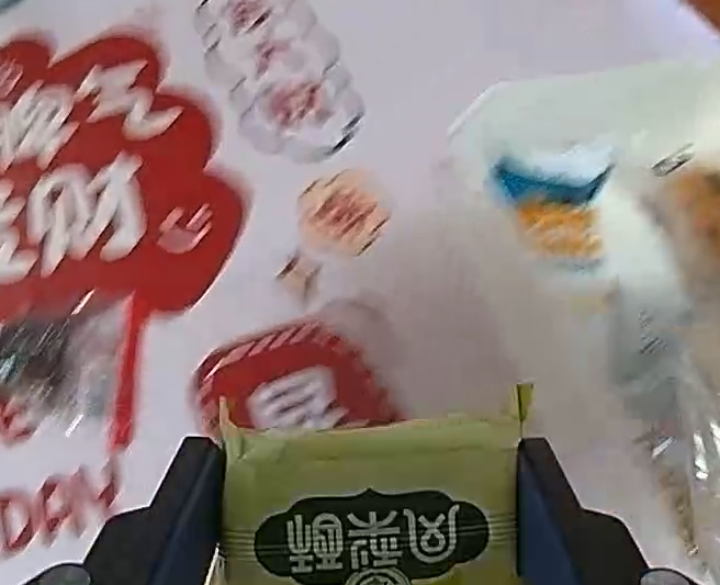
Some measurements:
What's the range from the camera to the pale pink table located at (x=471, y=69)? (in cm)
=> 47.6
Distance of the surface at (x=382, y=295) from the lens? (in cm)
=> 36.7
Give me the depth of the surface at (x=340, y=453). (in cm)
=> 11.0
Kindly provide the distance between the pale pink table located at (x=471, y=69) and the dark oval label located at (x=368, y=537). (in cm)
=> 43.1
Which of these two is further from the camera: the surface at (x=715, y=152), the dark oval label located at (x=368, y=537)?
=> surface at (x=715, y=152)
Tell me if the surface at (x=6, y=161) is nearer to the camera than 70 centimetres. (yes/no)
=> yes
